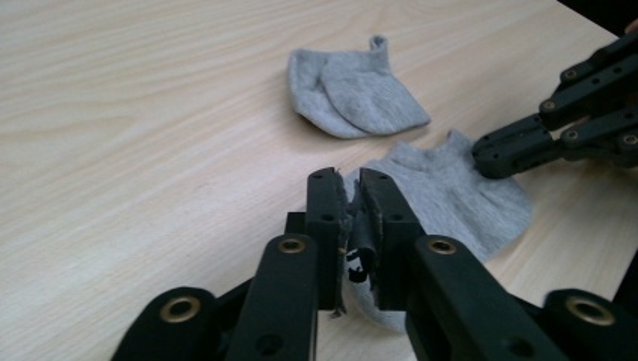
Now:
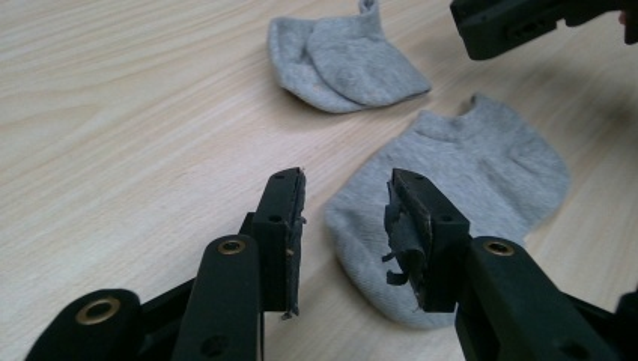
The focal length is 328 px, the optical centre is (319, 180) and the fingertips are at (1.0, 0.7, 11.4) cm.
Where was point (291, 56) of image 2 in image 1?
[306, 84]
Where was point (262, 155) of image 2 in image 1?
[276, 172]
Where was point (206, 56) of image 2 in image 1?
[230, 79]
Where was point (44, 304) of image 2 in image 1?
[80, 290]
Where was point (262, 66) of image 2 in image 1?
[279, 91]
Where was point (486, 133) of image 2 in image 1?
[457, 165]
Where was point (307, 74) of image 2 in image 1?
[320, 101]
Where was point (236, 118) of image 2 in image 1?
[254, 137]
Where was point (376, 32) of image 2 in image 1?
[384, 67]
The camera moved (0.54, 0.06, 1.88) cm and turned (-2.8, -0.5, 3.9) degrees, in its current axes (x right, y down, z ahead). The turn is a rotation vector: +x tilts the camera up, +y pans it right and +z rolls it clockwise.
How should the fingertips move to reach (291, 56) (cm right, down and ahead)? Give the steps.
In image 1: (306, 84)
Lens distortion: small
Without the rotation = (306, 84) rotated by (2.8, 0.5, -3.9) degrees = (302, 67)
Shift in x = 302 - 291 = 11 px
Pixels from centre = 302 - 319 = -17 px
Depth = (focal length · move right - pixels from centre · move ahead) / shift = (328 · 0.54 - (-17) · 1.88) / 11 = (177.12 - (-31.96)) / 11 = 209.08 / 11 = 19.0 cm
Right of the camera = (x - centre x) · depth / focal length = (291 - 319) · 19.0 / 328 = -1.6 cm
Down from the camera = (y - centre y) · depth / focal length = (56 - 180) · 19.0 / 328 = -7.2 cm
Offset = (right, down, depth) - fingertips = (-1.6, -7.2, 19.0) - (1.0, 0.7, 11.4) = (-2.6, -7.9, 7.6) cm
Is that point where the fingertips would close? no
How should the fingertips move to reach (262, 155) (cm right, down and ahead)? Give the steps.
In image 1: (276, 172)
Lens distortion: small
Without the rotation = (276, 172) rotated by (2.8, 0.5, -3.9) degrees = (278, 159)
Shift in x = 278 - 262 = 16 px
Pixels from centre = 278 - 319 = -41 px
Depth = (focal length · move right - pixels from centre · move ahead) / shift = (328 · 0.54 - (-41) · 1.88) / 16 = (177.12 - (-77.08)) / 16 = 254.2 / 16 = 15.9 cm
Right of the camera = (x - centre x) · depth / focal length = (262 - 319) · 15.9 / 328 = -2.8 cm
Down from the camera = (y - centre y) · depth / focal length = (155 - 180) · 15.9 / 328 = -1.2 cm
Offset = (right, down, depth) - fingertips = (-2.8, -1.2, 15.9) - (1.0, 0.7, 11.4) = (-3.8, -1.9, 4.5) cm
Is that point where the fingertips would close? no
